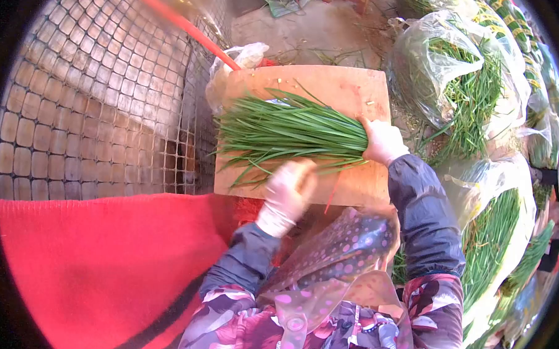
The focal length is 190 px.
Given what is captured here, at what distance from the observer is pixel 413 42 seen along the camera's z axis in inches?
12.89

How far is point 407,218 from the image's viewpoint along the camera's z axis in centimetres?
24.1

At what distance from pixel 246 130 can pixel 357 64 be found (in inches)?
23.76

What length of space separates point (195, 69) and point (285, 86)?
0.336 meters

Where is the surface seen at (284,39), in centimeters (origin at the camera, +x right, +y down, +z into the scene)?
(2.0, -65.6, 75.2)

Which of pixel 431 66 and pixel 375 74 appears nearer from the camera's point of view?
pixel 431 66

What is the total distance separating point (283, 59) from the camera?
75.2 cm

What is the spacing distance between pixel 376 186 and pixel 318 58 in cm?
63.1

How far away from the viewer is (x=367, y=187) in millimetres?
415

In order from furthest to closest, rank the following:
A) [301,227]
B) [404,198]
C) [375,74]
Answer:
[301,227] → [375,74] → [404,198]

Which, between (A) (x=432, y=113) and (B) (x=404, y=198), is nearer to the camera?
(B) (x=404, y=198)

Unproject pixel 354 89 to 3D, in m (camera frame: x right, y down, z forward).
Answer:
(0.191, -0.217, 0.426)

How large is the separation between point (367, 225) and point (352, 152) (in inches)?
6.75

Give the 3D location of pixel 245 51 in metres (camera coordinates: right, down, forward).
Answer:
(-0.122, -0.433, 0.566)

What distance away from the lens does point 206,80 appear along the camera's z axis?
0.580 m

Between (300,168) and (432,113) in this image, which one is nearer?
(300,168)

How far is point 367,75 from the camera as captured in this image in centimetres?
42.0

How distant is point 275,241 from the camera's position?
31.3 centimetres

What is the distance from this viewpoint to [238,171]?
0.481m

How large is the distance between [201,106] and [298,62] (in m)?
0.469

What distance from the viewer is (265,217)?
0.320 m

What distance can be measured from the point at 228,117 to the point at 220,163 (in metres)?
0.125

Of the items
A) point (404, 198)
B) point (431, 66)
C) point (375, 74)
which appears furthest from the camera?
point (375, 74)
